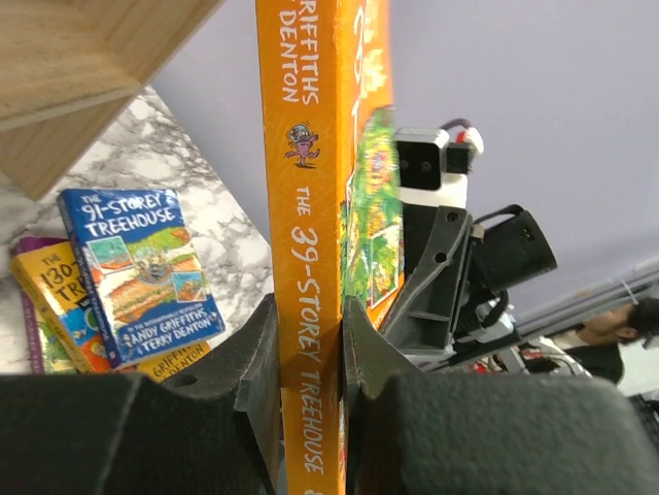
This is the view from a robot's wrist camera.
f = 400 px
How far does point (x=604, y=87) lie from the point of view of this shot? (in centimetres)
Answer: 59.0 cm
Which is further off, point (x=78, y=458) or point (x=610, y=153)?
Answer: point (x=610, y=153)
Which sits closer to the camera, point (x=179, y=282) or point (x=149, y=110), in this frame?
Answer: point (x=179, y=282)
Report the depth value at point (x=574, y=26). (in centimetres)
Answer: 56.2 cm
Is distance camera to point (x=137, y=251) smaller than 100 cm? Yes or no?
Answer: yes
For the log: distance between point (x=610, y=153) and point (x=137, y=251)? (in centimetres)
Answer: 69.8 cm
